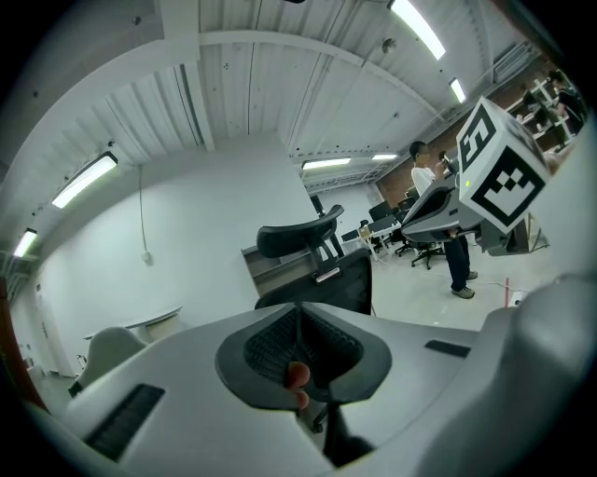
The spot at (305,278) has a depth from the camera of 44.5 cm.
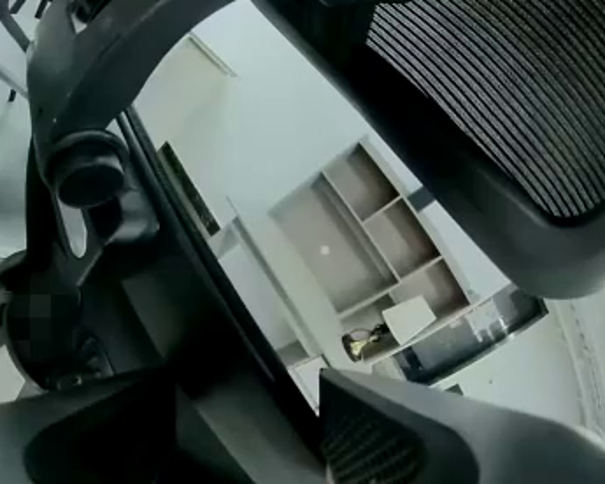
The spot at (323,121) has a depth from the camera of 124.9 cm.
